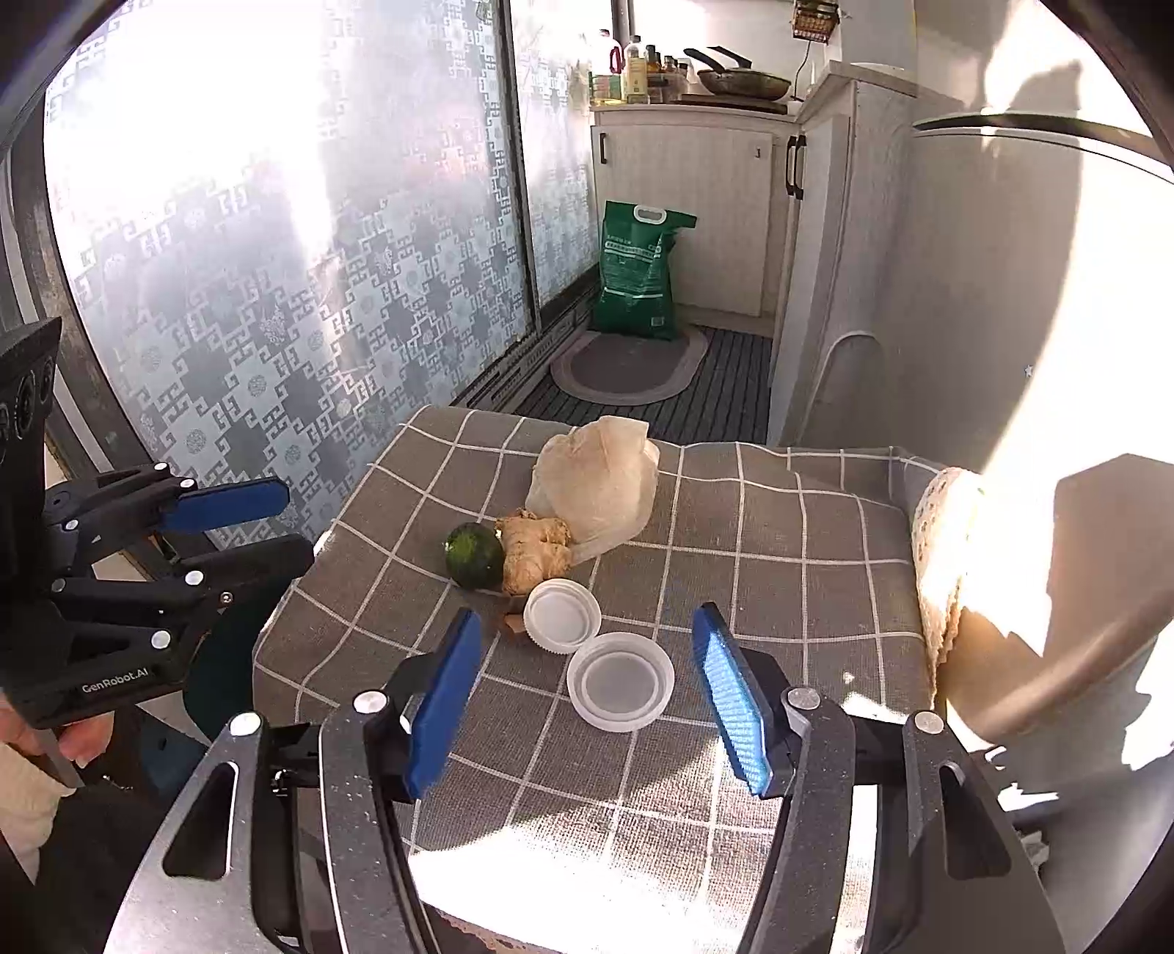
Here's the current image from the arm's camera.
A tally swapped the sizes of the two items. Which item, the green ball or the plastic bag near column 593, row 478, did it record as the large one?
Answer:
the green ball
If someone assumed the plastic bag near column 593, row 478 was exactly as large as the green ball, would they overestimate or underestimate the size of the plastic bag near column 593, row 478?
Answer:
underestimate
